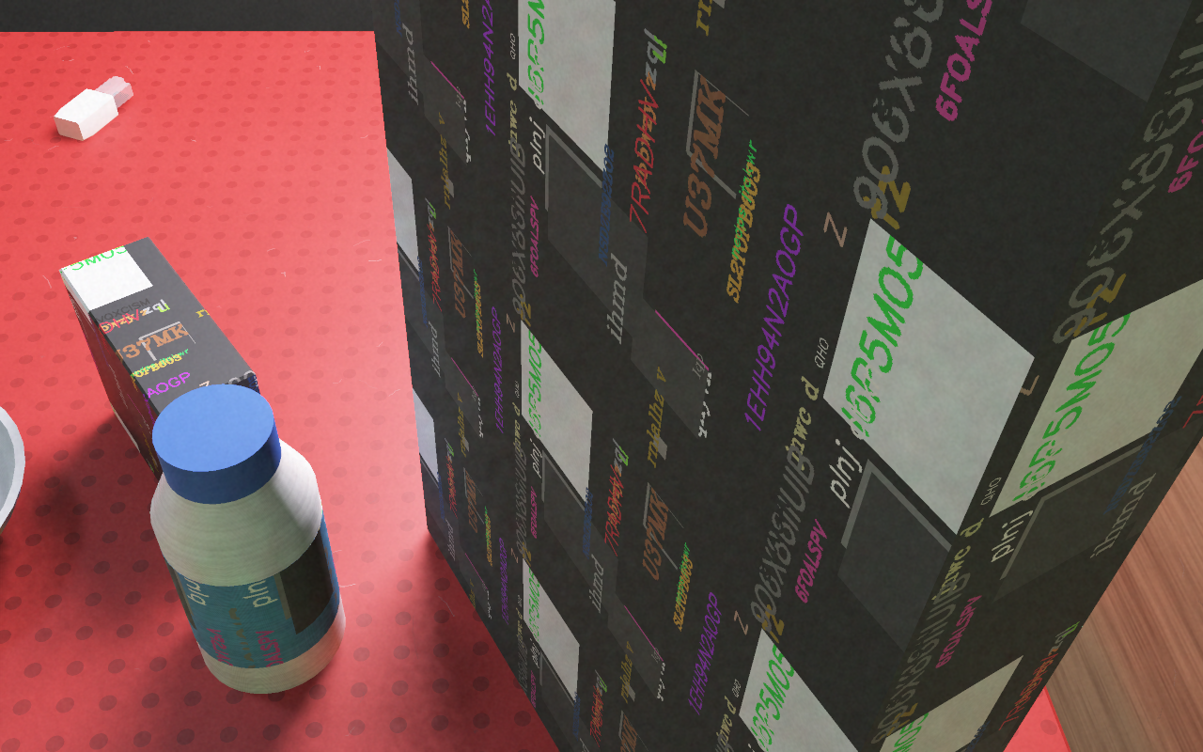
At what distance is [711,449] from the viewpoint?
0.18 metres

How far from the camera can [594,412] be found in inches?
8.71

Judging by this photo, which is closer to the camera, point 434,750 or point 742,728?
point 742,728

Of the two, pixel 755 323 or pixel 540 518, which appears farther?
pixel 540 518

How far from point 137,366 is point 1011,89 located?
29.8cm

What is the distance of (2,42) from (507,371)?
48.0 centimetres

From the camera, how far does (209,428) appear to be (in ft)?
0.96

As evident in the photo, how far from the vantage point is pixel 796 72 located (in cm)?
13.1

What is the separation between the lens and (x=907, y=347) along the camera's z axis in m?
0.13

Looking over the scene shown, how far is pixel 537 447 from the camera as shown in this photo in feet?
0.85

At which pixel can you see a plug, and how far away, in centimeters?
(92, 109), 53.9 centimeters

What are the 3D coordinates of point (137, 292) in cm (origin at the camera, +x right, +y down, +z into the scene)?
(-14.8, -2.7, 36.7)

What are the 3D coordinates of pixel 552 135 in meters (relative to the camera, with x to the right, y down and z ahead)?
(-0.008, -0.041, 0.195)

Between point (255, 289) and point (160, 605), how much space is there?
6.01 inches

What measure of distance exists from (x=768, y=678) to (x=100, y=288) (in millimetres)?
269

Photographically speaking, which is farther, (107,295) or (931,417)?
(107,295)

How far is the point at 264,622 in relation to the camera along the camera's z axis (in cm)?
32.0

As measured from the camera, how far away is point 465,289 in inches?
10.42
